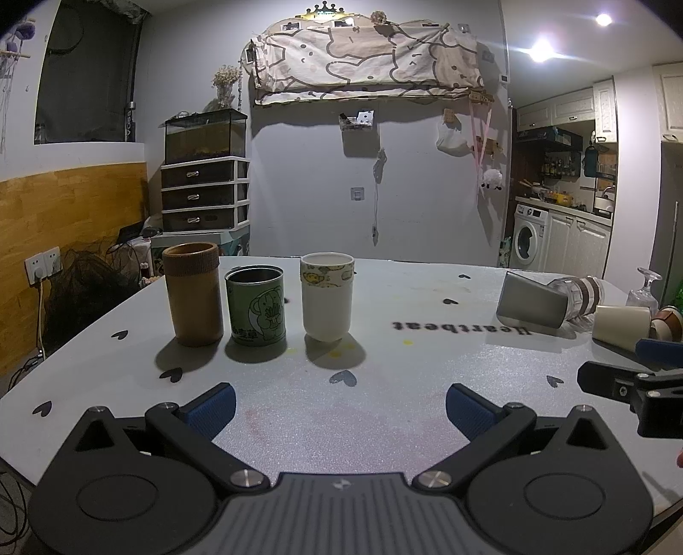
Query: Longest visible extent of the white paper cup at (x=325, y=272) in centimetres? Round it.
Result: 11 cm
Query: What does the green cup at (x=255, y=287) measure across in centimetres? Round it.
Result: 7 cm
Query: What does the white paper cup at (x=325, y=272) measure across in centimetres? Round it.
Result: 6 cm
